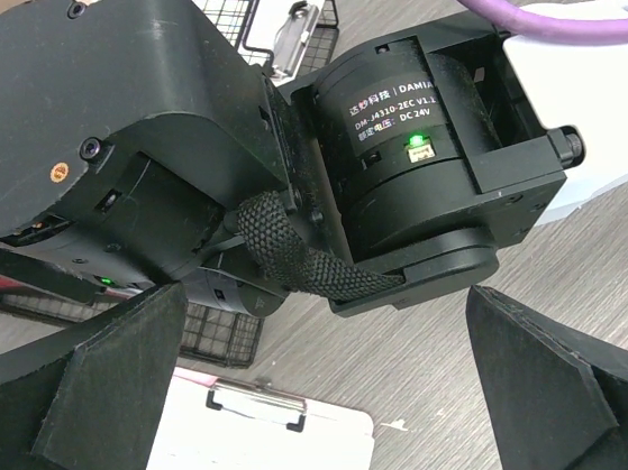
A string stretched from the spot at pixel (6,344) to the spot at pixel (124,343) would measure 514 mm.
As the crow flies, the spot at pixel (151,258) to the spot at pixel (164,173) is 26 mm.
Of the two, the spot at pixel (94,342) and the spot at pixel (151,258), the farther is the spot at pixel (151,258).
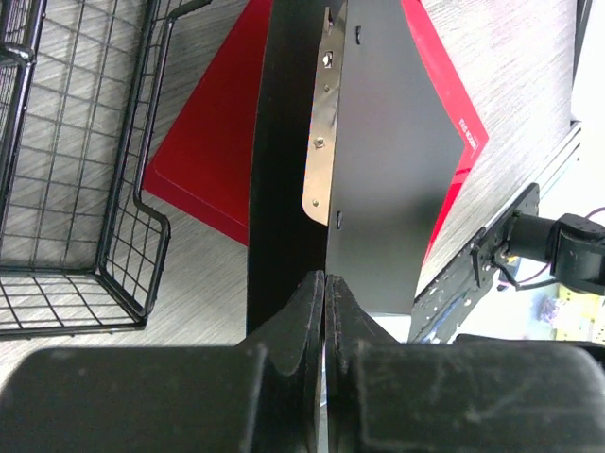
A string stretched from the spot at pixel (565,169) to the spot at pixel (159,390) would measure 850 mm.
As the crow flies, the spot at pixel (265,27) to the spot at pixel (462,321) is 456 mm.
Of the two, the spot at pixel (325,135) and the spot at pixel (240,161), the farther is the spot at pixel (240,161).
